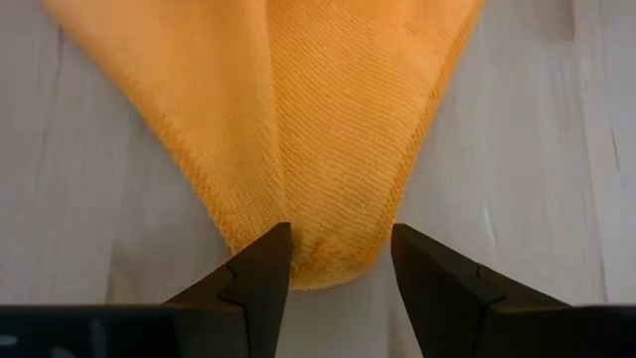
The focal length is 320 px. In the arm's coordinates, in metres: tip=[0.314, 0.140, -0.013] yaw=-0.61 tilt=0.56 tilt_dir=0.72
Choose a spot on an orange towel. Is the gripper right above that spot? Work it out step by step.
Orange towel: at (283, 89)
Spot straight below the gripper: (346, 236)
Error right in the picture ≈ -0.021 m
Error up in the picture ≈ 0.050 m
Picture right, in the arm's axes = (cos(yaw), sin(yaw)) = (cos(-0.61), sin(-0.61)) = (0.820, -0.573)
Picture up, in the arm's axes = (-sin(yaw), cos(yaw)) = (0.573, 0.820)
Move = error right × picture right + error up × picture up = -0.021 × (0.820, -0.573) + 0.050 × (0.573, 0.820) = (0.011, 0.053) m
Target = tip + move = (0.314, 0.140) + (0.011, 0.053) = (0.325, 0.193) m
Distance to move = √(0.011² + 0.053²) = 0.054 m
Lined up (within 0.02 m)? 0.054 ≥ 0.02, so no
